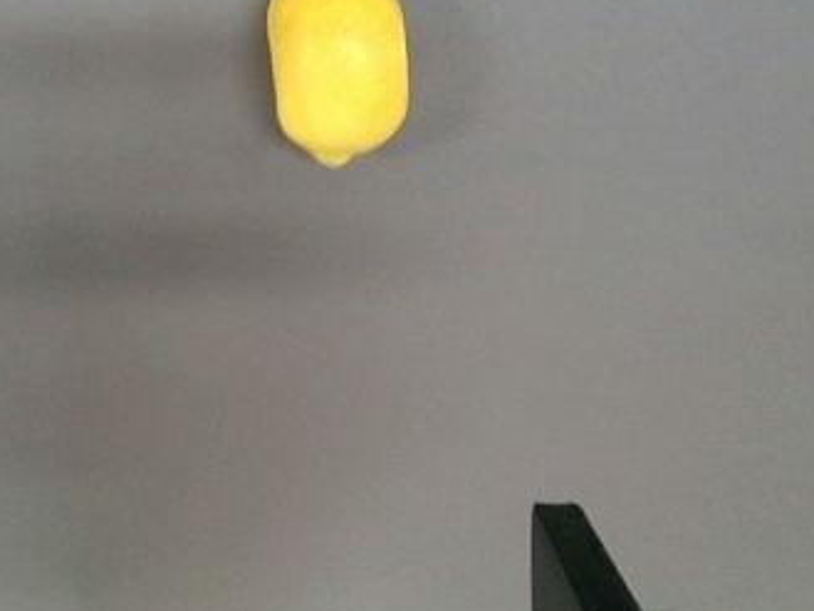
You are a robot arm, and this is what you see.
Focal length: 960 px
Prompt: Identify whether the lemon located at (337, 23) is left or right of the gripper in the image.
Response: right

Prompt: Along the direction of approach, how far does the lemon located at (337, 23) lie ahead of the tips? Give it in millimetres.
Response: ~238 mm

